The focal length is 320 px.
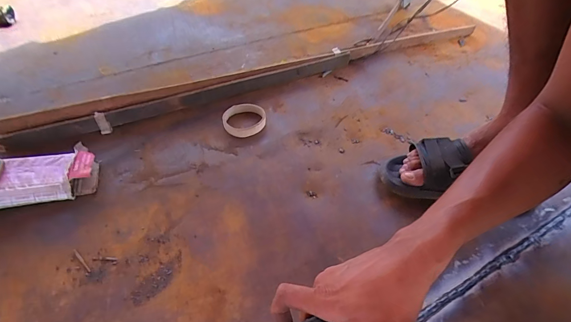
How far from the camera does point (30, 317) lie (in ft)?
1.272

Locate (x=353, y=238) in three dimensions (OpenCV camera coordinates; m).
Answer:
(0.105, 0.120, 0.491)

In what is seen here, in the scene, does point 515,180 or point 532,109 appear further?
point 532,109

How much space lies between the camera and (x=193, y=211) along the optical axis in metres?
0.512

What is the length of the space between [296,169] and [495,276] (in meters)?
0.341

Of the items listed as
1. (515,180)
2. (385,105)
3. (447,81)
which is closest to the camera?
(515,180)

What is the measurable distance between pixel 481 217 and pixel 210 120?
1.737 feet

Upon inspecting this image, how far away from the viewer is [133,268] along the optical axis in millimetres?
441

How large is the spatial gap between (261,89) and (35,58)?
628 mm

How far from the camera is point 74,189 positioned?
51.1 centimetres

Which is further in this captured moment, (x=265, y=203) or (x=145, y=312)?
(x=265, y=203)

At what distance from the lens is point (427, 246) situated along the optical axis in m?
0.284

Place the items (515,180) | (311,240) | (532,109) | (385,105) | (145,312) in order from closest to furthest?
(515,180) < (532,109) < (145,312) < (311,240) < (385,105)

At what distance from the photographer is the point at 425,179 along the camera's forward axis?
1.726ft

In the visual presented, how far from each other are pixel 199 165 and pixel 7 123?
1.177 feet

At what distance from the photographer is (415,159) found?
562 mm

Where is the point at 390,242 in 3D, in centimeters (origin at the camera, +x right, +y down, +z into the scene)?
(10.0, 7.9, 30.5)

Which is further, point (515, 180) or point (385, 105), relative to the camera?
point (385, 105)

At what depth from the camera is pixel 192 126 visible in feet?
2.181

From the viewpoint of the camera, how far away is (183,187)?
0.540m

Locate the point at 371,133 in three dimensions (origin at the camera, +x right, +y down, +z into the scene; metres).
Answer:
(0.178, -0.057, 0.672)

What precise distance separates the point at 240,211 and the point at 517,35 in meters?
0.471

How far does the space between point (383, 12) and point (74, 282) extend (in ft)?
3.892
